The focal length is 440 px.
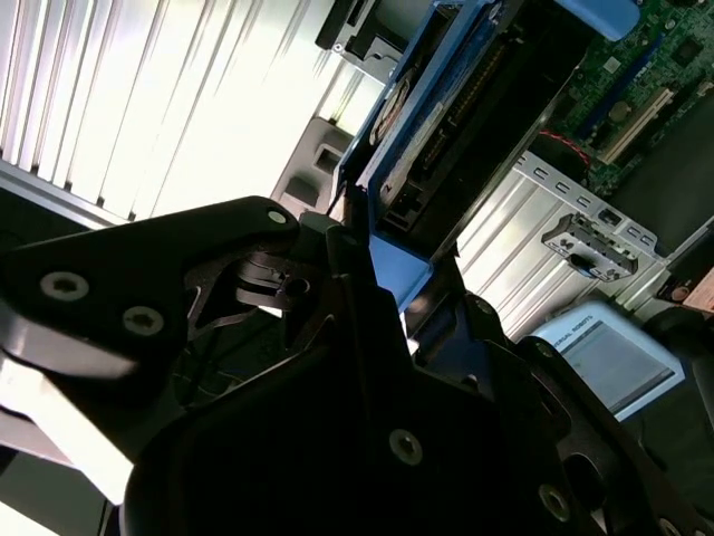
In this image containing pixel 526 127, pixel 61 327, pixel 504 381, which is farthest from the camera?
pixel 526 127

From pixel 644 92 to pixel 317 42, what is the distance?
1.159 feet

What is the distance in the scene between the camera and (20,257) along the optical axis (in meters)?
0.068

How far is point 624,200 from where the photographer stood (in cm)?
47.0

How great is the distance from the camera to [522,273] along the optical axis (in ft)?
1.886

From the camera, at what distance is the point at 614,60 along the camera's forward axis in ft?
1.401

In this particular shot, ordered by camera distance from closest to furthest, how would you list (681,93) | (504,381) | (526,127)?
(504,381), (526,127), (681,93)

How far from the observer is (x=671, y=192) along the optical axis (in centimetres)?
41.0

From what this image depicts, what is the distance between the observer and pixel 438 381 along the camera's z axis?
0.289ft

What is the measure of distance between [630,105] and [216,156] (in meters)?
0.445

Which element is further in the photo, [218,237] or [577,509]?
[218,237]

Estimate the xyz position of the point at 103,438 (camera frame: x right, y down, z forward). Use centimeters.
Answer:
(-3.5, 2.4, 6.1)

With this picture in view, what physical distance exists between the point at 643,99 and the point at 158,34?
49.4cm

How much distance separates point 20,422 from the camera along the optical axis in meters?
0.073

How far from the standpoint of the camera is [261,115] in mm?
478

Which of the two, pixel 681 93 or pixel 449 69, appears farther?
pixel 681 93

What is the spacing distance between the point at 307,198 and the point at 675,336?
0.527 metres

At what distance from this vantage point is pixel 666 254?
371mm

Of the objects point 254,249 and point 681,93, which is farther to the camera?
point 681,93

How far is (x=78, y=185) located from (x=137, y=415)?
1.845ft

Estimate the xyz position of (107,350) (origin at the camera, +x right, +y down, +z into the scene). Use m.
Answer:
(-0.035, 0.012, 0.063)

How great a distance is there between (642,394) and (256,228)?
2.384 feet

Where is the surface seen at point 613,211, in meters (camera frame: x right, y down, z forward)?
(0.203, -0.043, 0.344)
